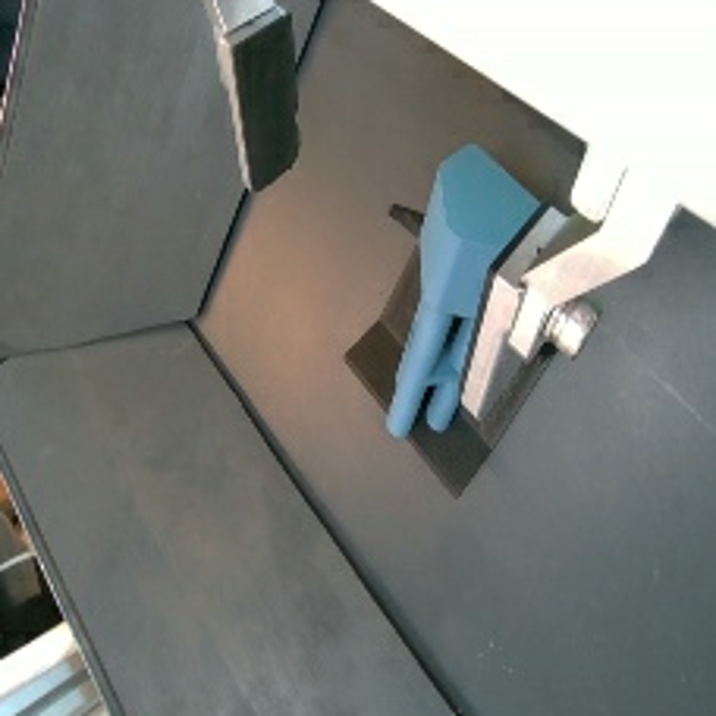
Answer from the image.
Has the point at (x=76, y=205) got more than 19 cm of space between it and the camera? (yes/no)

Yes.

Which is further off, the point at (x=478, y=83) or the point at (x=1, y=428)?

The point at (x=1, y=428).

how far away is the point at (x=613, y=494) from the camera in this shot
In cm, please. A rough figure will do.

34 cm.

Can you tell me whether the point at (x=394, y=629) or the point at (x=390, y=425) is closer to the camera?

The point at (x=390, y=425).

